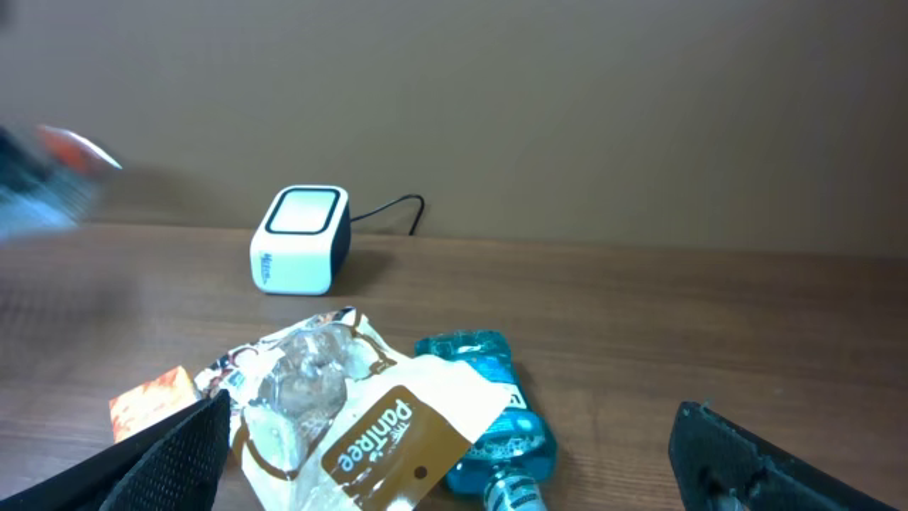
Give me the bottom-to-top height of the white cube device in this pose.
8.5 centimetres
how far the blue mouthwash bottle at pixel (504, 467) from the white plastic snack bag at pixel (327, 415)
11.7 centimetres
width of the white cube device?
10.3 centimetres
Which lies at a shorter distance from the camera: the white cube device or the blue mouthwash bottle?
the blue mouthwash bottle
